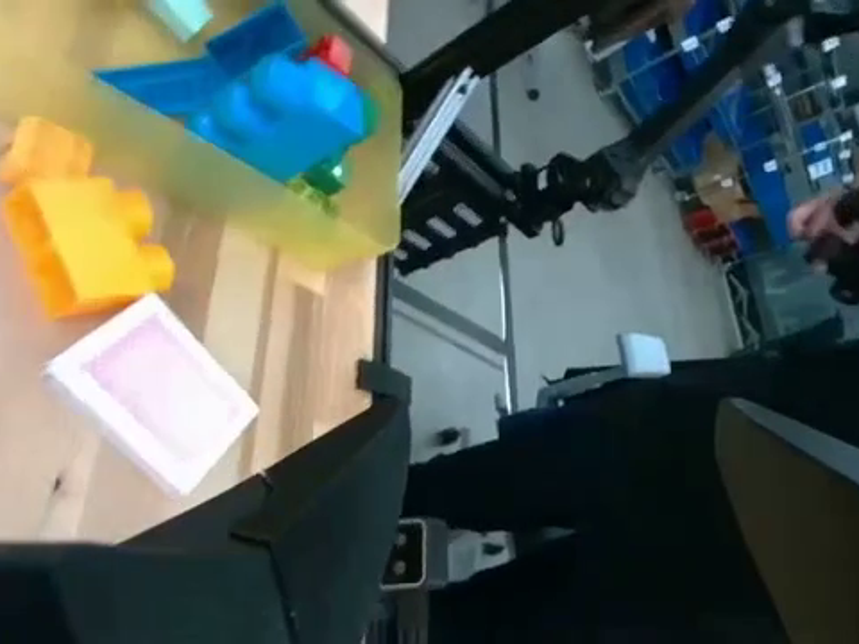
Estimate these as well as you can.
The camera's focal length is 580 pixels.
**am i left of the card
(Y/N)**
N

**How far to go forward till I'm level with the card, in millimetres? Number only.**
176

